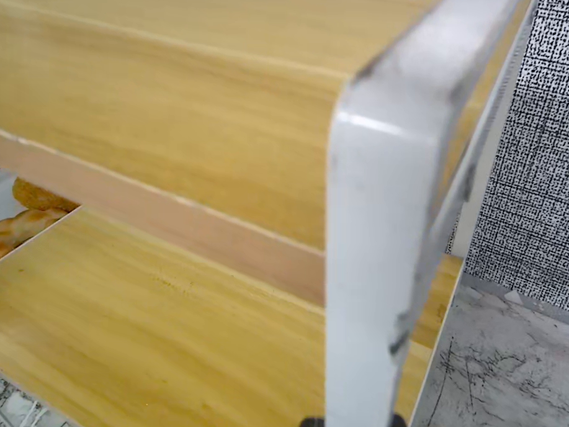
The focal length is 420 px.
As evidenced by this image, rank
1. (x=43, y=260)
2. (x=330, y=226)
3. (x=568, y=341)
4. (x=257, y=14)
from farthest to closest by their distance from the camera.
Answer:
(x=568, y=341)
(x=43, y=260)
(x=257, y=14)
(x=330, y=226)

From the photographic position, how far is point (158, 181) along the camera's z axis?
0.289ft

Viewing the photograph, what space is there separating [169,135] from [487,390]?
1.303 ft

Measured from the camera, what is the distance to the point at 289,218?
0.252 ft

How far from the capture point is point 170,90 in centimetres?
11.7

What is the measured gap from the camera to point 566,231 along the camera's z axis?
41.3cm

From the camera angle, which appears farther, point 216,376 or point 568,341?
point 568,341

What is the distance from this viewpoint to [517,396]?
36.8 cm

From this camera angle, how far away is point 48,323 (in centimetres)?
28.8

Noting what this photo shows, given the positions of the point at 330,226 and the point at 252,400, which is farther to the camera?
the point at 252,400

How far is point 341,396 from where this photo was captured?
0.069 meters

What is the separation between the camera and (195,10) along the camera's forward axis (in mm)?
164

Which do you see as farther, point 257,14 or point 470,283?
point 470,283

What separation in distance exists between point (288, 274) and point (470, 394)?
1.255 feet

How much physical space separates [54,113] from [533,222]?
46.6 cm

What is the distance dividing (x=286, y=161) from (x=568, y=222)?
443 millimetres

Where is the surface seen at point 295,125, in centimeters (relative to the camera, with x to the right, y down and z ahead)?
(0.3, -2.0, 9.9)

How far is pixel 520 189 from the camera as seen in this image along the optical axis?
42.3cm

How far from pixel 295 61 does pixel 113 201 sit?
64 millimetres

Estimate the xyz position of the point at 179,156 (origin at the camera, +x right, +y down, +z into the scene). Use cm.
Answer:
(-2.2, -1.2, 9.4)

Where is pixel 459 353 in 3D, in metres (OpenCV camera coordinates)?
(0.182, 0.135, 0.410)

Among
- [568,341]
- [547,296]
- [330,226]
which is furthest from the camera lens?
[547,296]

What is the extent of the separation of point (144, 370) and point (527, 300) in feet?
1.363
